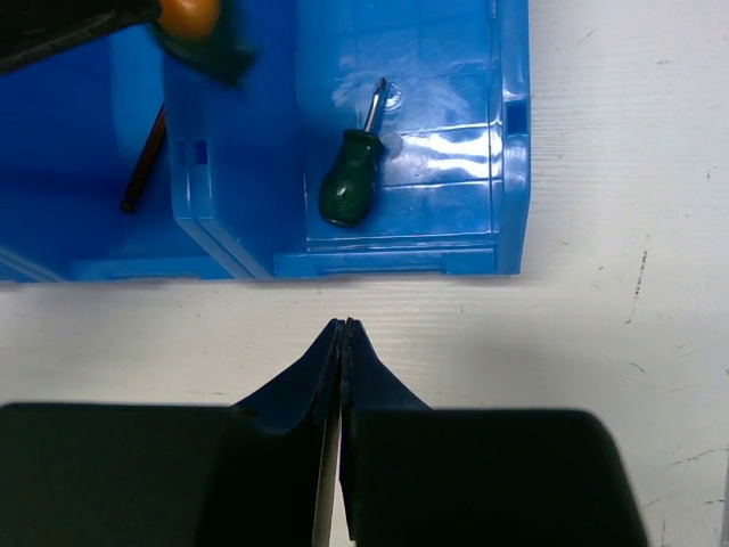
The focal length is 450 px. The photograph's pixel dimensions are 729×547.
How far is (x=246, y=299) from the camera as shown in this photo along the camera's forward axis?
13.15 inches

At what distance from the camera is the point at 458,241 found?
287 millimetres

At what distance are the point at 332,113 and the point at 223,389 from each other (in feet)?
0.726

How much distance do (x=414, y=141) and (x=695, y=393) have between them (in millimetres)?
232

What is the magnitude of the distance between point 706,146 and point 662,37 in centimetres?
6.7

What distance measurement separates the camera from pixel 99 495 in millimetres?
30

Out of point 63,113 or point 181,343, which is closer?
point 63,113

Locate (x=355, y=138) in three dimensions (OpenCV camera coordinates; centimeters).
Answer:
(-0.5, -8.7, 27.4)

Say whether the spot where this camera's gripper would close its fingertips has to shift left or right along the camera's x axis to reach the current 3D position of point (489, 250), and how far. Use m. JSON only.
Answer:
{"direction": "right", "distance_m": 0.071}

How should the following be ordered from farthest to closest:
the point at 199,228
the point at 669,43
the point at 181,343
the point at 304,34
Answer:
1. the point at 181,343
2. the point at 304,34
3. the point at 669,43
4. the point at 199,228

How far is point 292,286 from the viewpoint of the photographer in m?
0.324

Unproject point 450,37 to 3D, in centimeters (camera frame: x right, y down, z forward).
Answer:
(5.3, -15.2, 27.6)

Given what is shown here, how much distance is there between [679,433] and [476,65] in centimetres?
25.9

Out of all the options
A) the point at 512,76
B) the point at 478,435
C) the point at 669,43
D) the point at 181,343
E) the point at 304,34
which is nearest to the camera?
the point at 478,435

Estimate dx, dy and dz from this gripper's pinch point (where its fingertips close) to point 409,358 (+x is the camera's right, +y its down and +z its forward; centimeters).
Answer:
(3.7, 3.7, 15.9)

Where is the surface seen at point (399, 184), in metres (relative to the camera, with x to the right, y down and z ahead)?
(0.023, -0.063, 0.294)

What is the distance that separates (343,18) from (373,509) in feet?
1.055

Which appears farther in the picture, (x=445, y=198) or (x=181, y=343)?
(x=181, y=343)

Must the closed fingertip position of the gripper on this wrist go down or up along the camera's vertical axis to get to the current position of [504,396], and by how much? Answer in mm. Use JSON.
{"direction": "down", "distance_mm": 60}

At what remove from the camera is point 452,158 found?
0.931 feet

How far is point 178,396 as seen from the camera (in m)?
0.359

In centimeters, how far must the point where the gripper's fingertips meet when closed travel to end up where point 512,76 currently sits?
11.6

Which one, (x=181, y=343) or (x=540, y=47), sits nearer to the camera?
(x=540, y=47)

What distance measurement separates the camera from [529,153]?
172mm

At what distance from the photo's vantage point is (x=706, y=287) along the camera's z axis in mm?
260

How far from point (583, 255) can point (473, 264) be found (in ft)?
0.283

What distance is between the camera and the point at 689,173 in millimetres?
255
